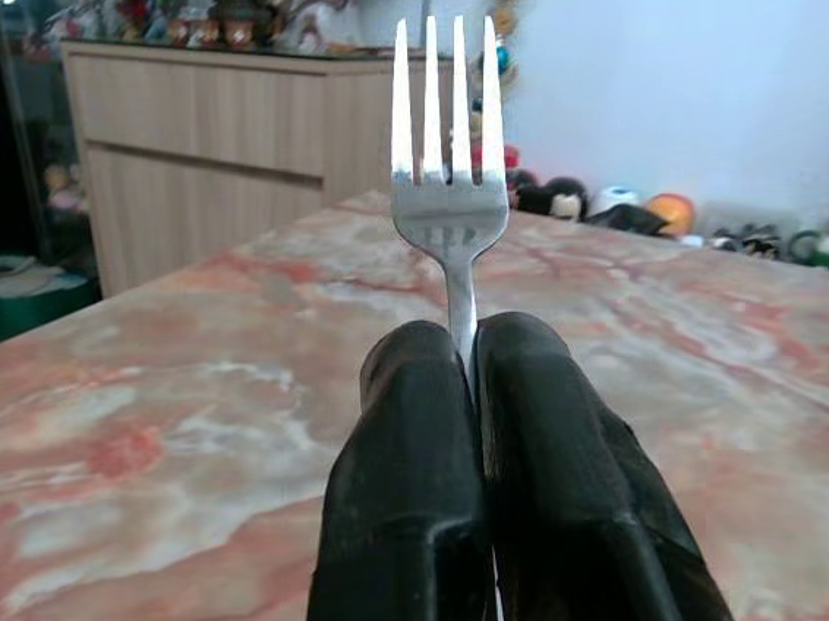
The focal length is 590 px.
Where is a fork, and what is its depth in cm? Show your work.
Pixel: (457, 218)
Edge pixels: (391, 207), (507, 207)
Apparent size = 507 - 391 = 116 px
True size: about 2.4 cm
Depth = focal length * true size / apparent size = 590 * 2.4 / 116 = 12.2 cm
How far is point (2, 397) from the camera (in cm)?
35.2
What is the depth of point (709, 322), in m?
0.52
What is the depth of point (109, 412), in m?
0.35
